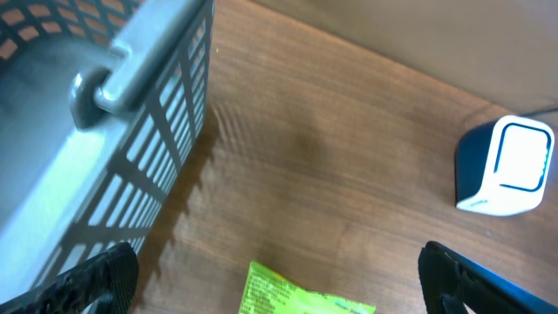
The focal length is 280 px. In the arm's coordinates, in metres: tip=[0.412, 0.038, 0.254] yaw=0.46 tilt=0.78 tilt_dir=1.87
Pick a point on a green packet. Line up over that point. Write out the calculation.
Green packet: pixel (272, 296)
Spot straight below the gripper: (243, 251)
Gap right in the image ≈ 0.032 m
Gap up in the image ≈ -0.047 m
Image right, in the arm's axes = (cos(yaw), sin(yaw)) = (cos(0.46), sin(0.46)) = (0.896, 0.444)
Image up, in the arm's axes = (-sin(yaw), cos(yaw)) = (-0.444, 0.896)
Move = gap right × image right + gap up × image up = 0.032 × (0.896, 0.444) + (-0.047) × (-0.444, 0.896) = (0.050, -0.028) m
Goal = tip + move = (0.412, 0.038) + (0.050, -0.028) = (0.462, 0.010) m
Length of the move = √(0.050² + (-0.028)²) = 0.057 m
Already lined up (within 0.02 m)? 0.057 ≥ 0.02, so no
